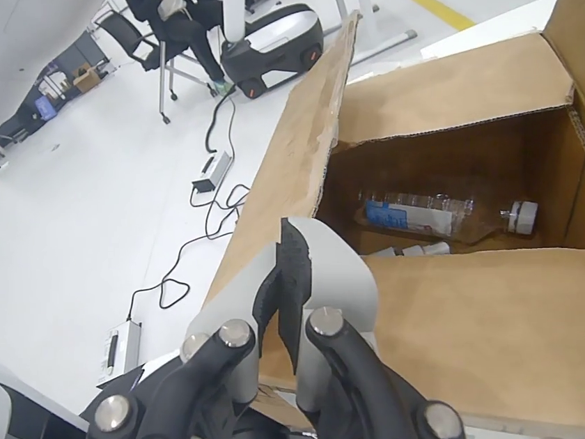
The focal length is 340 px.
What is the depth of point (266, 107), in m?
2.205
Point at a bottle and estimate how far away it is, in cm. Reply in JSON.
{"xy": [466, 220], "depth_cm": 31.9}
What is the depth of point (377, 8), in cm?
242.9
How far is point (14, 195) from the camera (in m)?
3.201
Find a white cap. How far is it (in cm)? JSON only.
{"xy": [524, 226], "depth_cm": 29.6}
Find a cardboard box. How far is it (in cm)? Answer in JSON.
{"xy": [583, 350], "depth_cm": 13.9}
